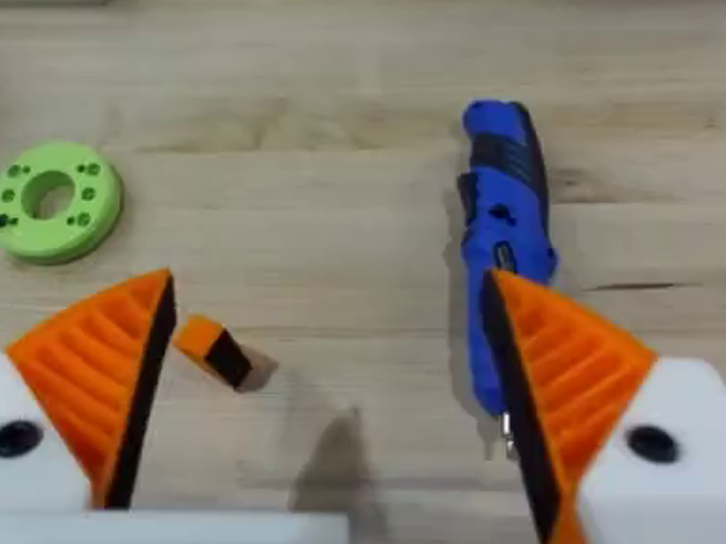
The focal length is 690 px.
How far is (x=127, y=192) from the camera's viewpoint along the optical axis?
1.572 ft

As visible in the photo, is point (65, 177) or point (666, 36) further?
point (666, 36)

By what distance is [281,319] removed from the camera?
0.441 m

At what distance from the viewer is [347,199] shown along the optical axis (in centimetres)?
47.0

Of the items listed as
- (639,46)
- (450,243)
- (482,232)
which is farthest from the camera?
(639,46)

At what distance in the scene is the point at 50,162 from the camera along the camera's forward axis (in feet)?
1.532

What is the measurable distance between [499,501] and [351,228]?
18.9 centimetres

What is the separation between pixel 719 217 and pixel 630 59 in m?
0.131

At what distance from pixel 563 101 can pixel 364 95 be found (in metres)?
0.139

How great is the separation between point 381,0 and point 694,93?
23.4cm

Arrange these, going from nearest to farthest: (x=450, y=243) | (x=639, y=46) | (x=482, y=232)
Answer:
(x=482, y=232)
(x=450, y=243)
(x=639, y=46)

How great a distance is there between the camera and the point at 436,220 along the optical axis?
46.2 cm

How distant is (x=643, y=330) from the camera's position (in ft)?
1.416

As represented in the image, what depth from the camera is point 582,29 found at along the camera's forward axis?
0.513 metres

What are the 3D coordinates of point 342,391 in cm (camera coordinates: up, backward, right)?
(-7.2, -42.3, -1.3)

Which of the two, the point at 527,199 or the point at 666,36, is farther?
the point at 666,36

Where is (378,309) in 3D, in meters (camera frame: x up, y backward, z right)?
(-0.024, -0.441, 0.009)

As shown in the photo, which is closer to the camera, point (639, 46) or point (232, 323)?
point (232, 323)

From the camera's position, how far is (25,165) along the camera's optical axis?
0.467 metres

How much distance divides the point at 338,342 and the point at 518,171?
153 millimetres

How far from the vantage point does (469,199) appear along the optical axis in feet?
1.430

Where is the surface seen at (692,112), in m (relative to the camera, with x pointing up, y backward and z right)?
(0.109, -0.484, 0.224)

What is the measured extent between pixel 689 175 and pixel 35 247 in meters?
0.432
